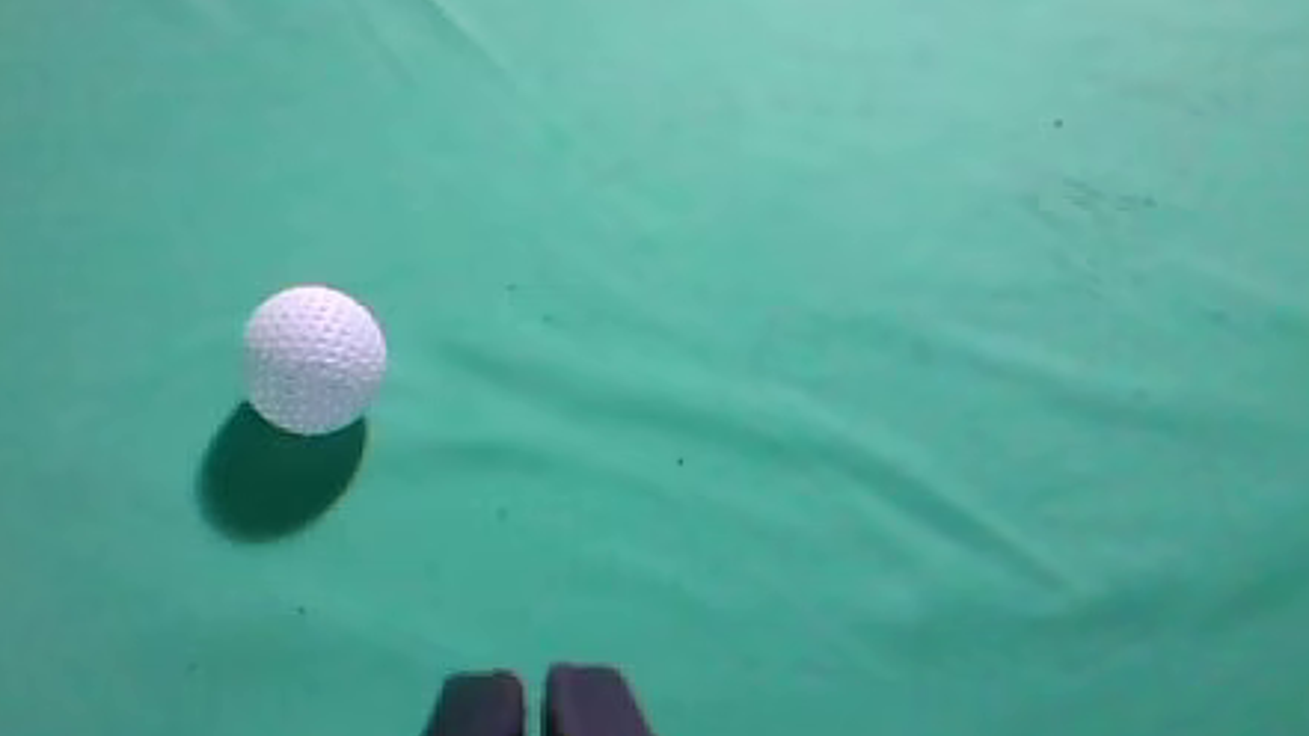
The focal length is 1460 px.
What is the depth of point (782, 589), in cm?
37.8
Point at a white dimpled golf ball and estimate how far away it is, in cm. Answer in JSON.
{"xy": [316, 342], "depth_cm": 37.5}
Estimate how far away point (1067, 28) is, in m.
0.536
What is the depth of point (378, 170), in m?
0.473
